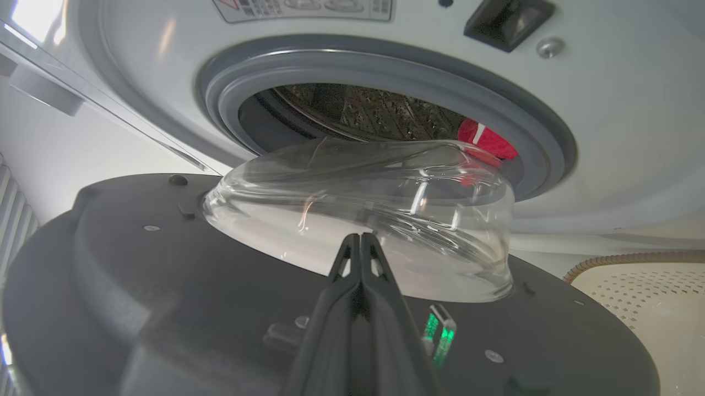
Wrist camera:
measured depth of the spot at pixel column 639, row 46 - 9.3 cm
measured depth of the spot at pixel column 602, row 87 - 11.5 cm
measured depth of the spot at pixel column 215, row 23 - 14.4 cm
